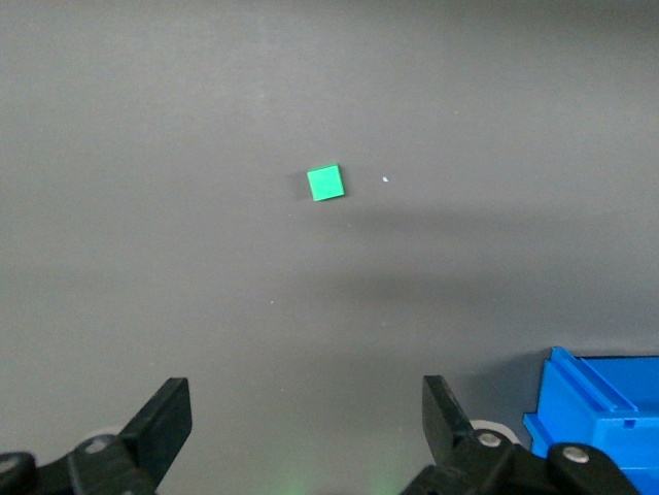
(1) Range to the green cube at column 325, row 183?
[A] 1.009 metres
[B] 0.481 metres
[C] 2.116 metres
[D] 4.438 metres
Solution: [B] 0.481 metres
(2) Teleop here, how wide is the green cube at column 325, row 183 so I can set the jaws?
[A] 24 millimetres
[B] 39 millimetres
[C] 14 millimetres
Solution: [B] 39 millimetres
